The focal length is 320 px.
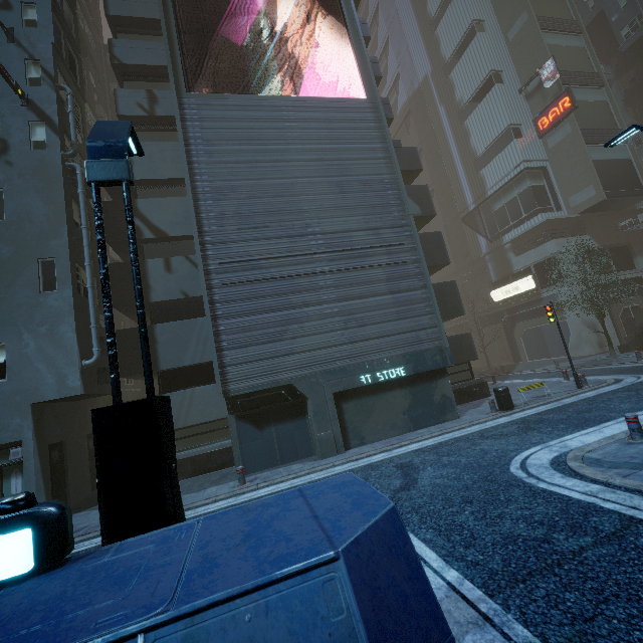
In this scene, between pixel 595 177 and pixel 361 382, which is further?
pixel 595 177

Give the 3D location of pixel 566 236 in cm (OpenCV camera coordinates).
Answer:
(2315, -803, 3042)

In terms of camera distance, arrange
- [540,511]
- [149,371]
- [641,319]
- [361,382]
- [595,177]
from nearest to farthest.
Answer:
[149,371]
[540,511]
[361,382]
[595,177]
[641,319]

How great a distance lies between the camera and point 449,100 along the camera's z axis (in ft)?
119

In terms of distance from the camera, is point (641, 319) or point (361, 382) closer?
point (361, 382)

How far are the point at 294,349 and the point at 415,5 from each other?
49.6 metres

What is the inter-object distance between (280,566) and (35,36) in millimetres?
21824

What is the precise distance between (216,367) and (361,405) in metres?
5.58

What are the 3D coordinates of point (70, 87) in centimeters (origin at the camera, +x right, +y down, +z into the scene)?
(-1190, -1109, 1527)

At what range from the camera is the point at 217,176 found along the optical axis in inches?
503

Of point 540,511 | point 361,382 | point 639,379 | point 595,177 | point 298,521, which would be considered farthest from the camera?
point 595,177

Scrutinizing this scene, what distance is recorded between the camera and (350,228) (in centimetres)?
1368

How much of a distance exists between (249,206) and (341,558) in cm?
1294

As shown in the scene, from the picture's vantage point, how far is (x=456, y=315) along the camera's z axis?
17.5 m

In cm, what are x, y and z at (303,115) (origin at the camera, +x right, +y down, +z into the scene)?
(-79, -923, 1437)

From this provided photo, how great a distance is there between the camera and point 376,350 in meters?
12.8

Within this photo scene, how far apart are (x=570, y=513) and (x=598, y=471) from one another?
5.99 feet

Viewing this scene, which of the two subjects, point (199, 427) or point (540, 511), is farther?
point (199, 427)

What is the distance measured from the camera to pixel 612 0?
3491 cm

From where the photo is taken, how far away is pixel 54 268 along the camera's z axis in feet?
40.1

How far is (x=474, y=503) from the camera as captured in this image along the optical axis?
603 cm

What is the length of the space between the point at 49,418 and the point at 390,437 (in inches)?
504

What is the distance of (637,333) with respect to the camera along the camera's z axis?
22578 mm
